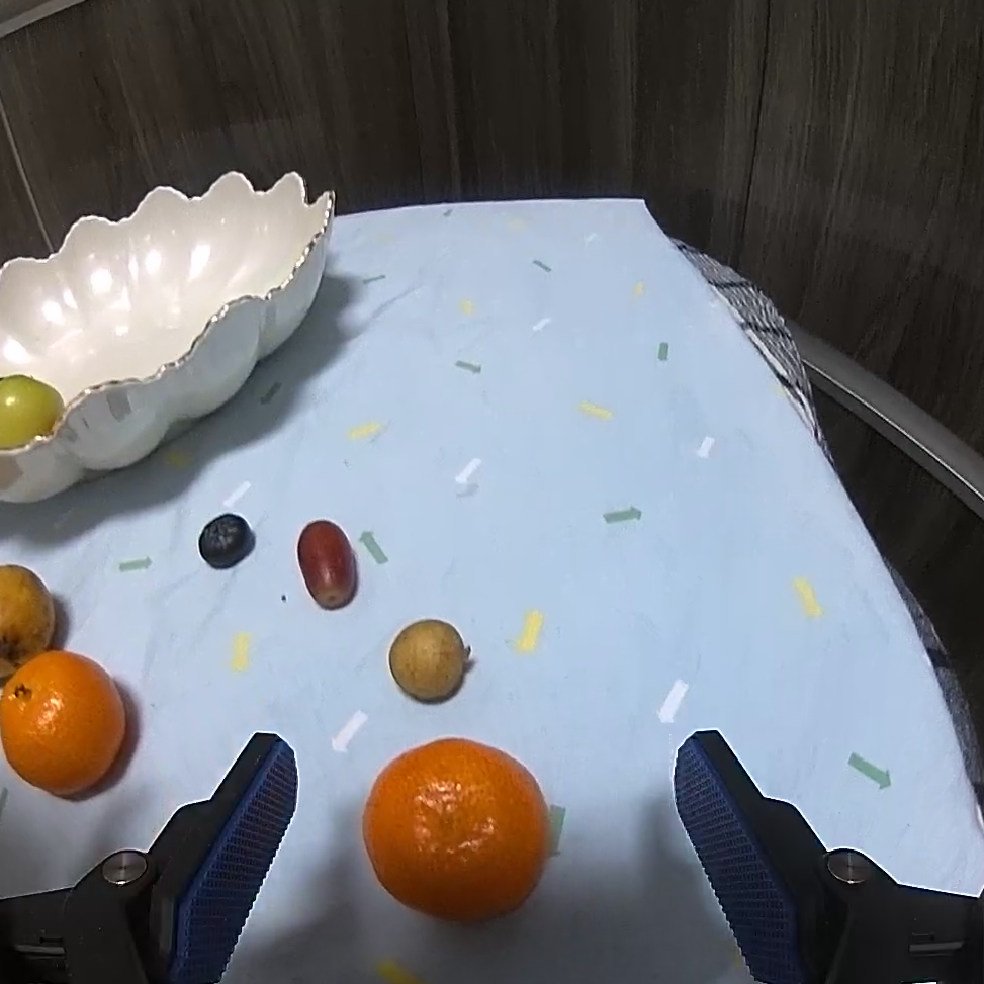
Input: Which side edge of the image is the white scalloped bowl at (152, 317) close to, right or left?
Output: left
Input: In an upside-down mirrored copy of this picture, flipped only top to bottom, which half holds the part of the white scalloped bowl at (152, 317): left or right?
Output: left
